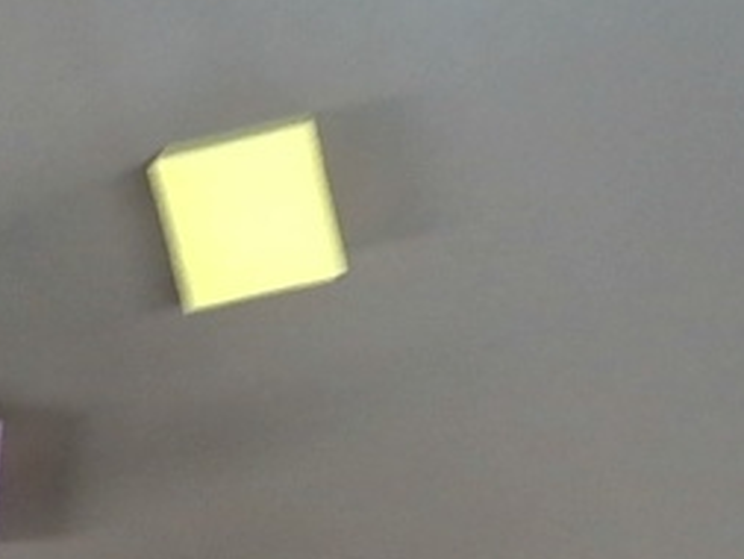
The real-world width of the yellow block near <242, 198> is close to 6.4 centimetres.
